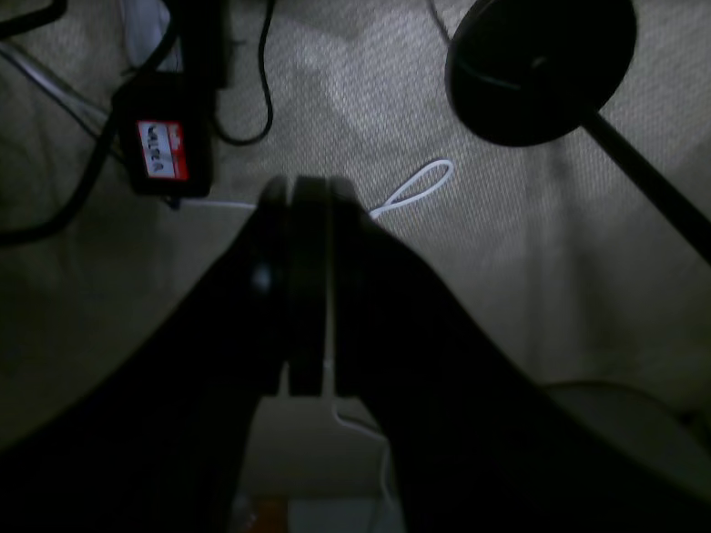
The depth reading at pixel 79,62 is 57.8cm.
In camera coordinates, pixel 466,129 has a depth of 69.8cm.
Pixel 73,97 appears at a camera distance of 60.7cm.
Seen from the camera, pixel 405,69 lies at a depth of 63.3cm.
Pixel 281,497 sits 142.6cm from the camera.
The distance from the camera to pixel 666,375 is 117.2cm.
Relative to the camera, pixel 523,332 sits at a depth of 102.4cm.
